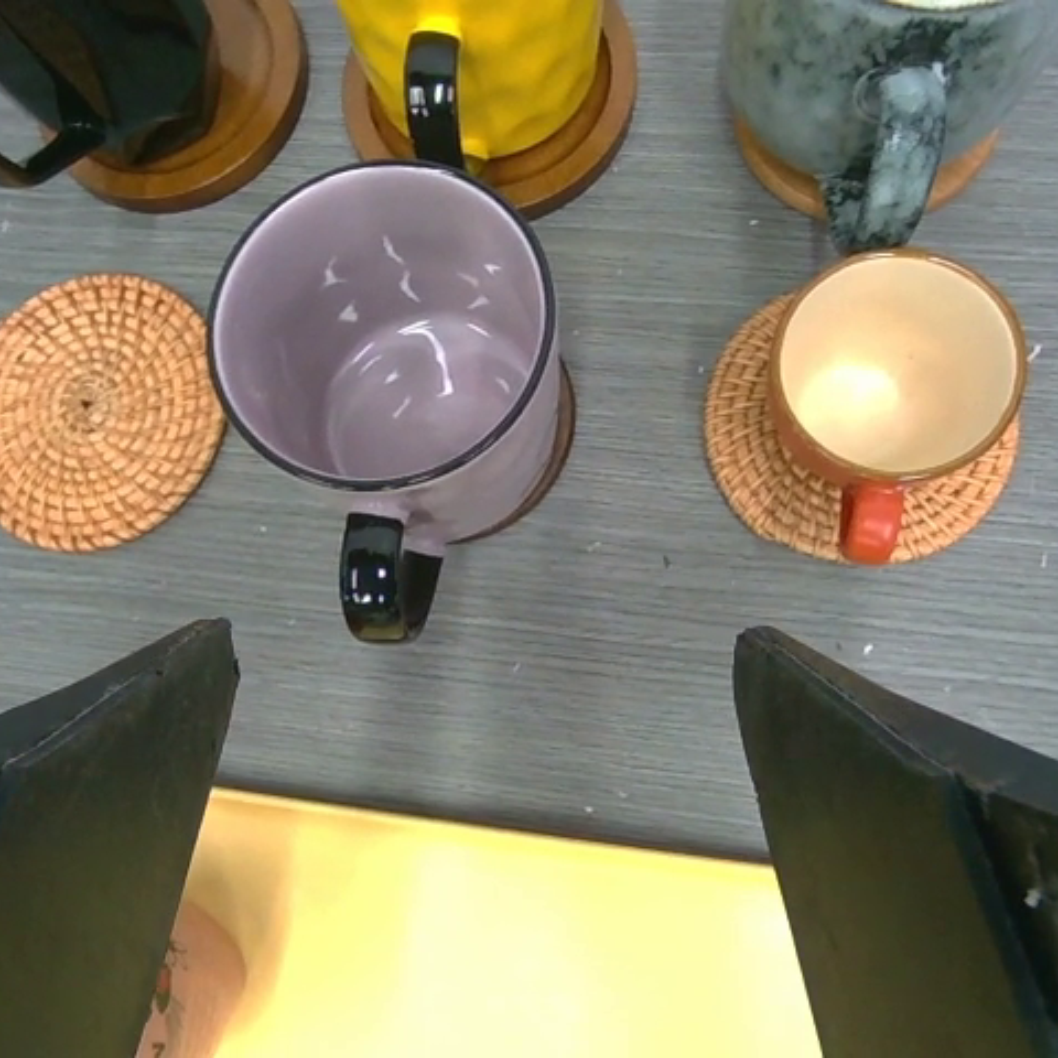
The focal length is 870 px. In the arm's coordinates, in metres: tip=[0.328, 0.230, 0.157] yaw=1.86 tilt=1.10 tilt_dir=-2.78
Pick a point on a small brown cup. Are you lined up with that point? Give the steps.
Small brown cup: at (898, 362)
Going straight down, the gripper lands at: (543, 685)
Offset right in the picture ≈ 0.102 m
Offset up in the picture ≈ 0.081 m
Picture right, in the arm's axes = (cos(yaw), sin(yaw)) = (cos(1.86), sin(1.86)) = (-0.285, 0.958)
Picture up, in the arm's axes = (-sin(yaw), cos(yaw)) = (-0.958, -0.285)
Move = offset right × picture right + offset up × picture up = 0.102 × (-0.285, 0.958) + 0.081 × (-0.958, -0.285) = (-0.107, 0.075) m
New position = tip + move = (0.328, 0.230) + (-0.107, 0.075) = (0.221, 0.305) m
Distance to move = √((-0.107)² + 0.075²) = 0.131 m
Lined up (within 0.02 m)? 0.131 ≥ 0.02, so no
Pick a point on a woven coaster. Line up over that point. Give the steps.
Woven coaster: at (91, 424)
Going straight down, the gripper lands at: (543, 685)
Offset right in the picture ≈ -0.165 m
Offset up in the picture ≈ 0.095 m
Picture right, in the arm's axes = (cos(yaw), sin(yaw)) = (cos(1.86), sin(1.86)) = (-0.285, 0.958)
Picture up, in the arm's axes = (-sin(yaw), cos(yaw)) = (-0.958, -0.285)
Move = offset right × picture right + offset up × picture up = -0.165 × (-0.285, 0.958) + 0.095 × (-0.958, -0.285) = (-0.044, -0.185) m
New position = tip + move = (0.328, 0.230) + (-0.044, -0.185) = (0.284, 0.045) m
Distance to move = √((-0.044)² + (-0.185)²) = 0.190 m
Lined up to begin with (within 0.02 m)? 0.190 ≥ 0.02, so no
